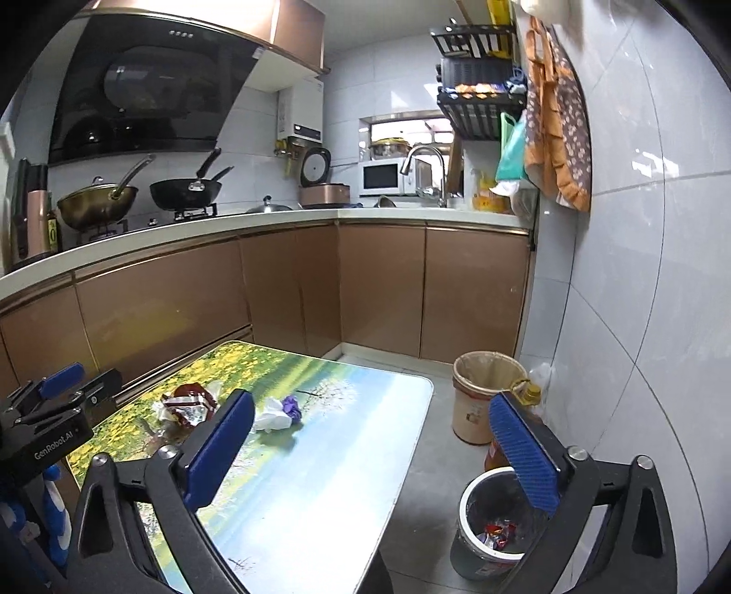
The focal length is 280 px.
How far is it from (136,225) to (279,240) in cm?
70.7

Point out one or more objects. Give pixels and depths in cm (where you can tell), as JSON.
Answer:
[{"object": "tan bin", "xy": [480, 407], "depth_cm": 83.8}, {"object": "brown kitchen cabinets", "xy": [379, 288], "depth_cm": 134.4}, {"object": "grey bin", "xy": [484, 539]}]

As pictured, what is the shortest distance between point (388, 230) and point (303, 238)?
37.9cm

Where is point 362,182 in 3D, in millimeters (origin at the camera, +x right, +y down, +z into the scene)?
(-63, -867, 1750)

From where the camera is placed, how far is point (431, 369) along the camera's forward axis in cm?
135.6

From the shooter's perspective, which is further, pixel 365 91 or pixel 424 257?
pixel 365 91

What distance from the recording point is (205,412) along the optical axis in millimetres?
385

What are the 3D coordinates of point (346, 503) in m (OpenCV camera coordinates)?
(-0.033, 0.243, 0.298)

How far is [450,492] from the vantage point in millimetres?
727

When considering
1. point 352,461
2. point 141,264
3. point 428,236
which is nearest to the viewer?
point 352,461

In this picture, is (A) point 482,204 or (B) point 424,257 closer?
(B) point 424,257

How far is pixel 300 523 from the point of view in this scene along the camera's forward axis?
0.865ft

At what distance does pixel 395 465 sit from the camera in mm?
359

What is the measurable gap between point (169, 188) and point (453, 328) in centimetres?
130.7

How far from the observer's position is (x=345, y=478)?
339 mm

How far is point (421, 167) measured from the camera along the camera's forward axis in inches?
60.22

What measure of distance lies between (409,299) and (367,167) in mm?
1010

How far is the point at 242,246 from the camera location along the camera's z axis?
851 millimetres
